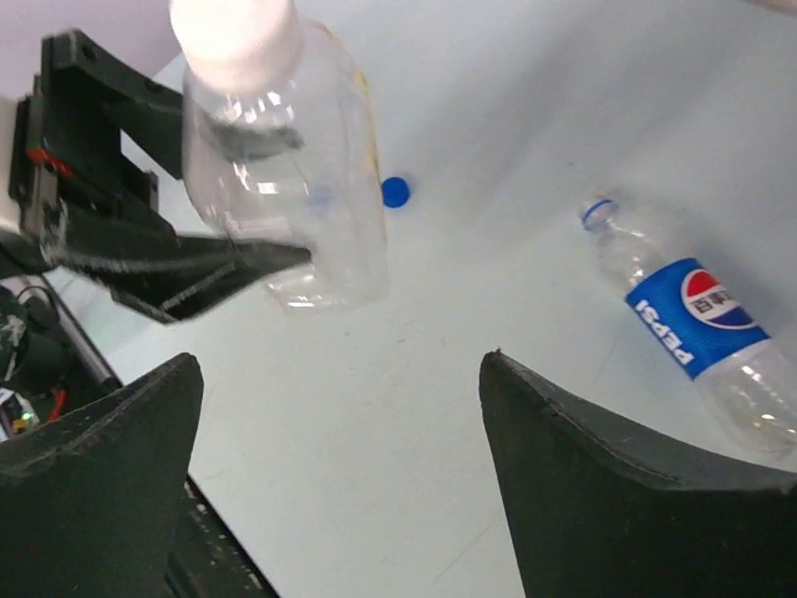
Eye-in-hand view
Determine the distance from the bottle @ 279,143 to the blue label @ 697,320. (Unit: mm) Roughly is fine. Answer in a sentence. That's roughly 327 millimetres.
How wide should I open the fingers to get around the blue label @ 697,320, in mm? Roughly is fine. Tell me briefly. 74 millimetres or so.
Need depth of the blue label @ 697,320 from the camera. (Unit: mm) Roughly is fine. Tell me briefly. Looks like 371 millimetres.
